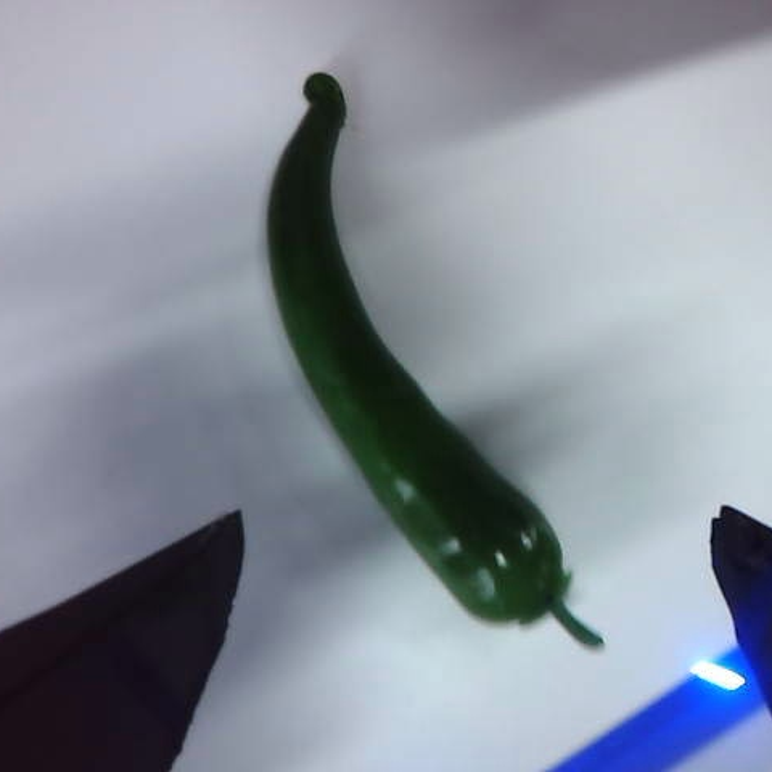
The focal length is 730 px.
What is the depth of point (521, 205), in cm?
22.6
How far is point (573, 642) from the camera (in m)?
0.223
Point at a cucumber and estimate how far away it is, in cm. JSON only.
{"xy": [385, 388], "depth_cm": 18.0}
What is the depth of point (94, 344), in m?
0.199
